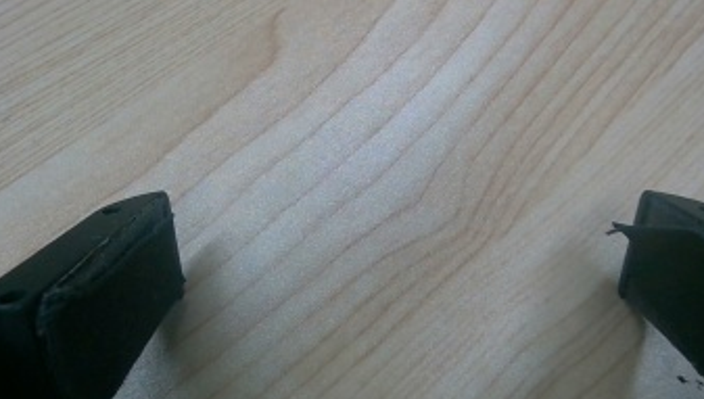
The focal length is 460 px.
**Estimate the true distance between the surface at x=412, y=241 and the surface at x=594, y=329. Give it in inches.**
Just about 1.7 inches.

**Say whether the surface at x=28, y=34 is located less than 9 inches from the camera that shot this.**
yes

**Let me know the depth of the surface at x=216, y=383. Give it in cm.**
Somewhere near 9.2 centimetres.

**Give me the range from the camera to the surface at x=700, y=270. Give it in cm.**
Somewhere near 6.8 centimetres.

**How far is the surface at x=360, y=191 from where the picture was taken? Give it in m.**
That's 0.108 metres.

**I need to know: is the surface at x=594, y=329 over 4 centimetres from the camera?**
yes

